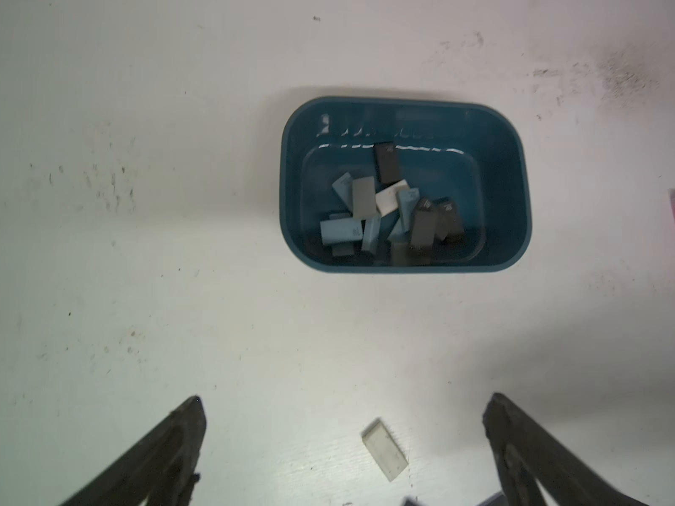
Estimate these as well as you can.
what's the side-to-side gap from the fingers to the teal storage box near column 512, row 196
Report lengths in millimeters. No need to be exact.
174mm to the right.

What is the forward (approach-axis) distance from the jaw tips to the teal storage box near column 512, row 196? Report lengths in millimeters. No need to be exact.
229mm.

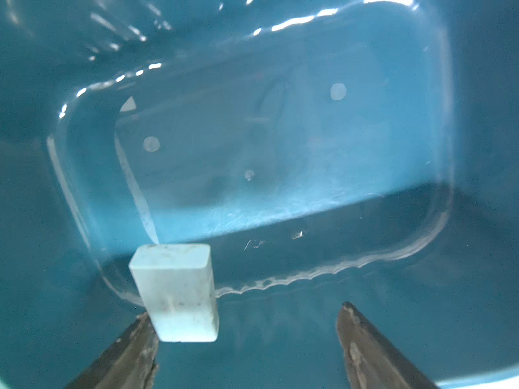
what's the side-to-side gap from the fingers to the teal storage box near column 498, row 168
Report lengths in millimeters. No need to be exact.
116mm to the right.

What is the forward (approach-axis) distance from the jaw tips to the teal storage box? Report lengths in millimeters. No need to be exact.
33mm.

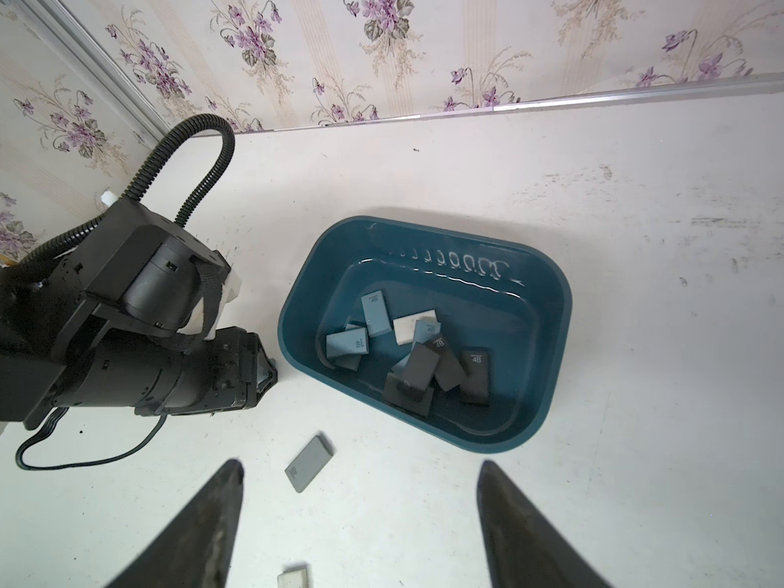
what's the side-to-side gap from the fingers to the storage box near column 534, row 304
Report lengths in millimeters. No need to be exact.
169mm to the right.

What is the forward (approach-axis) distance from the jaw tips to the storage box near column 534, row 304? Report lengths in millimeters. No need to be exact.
215mm.

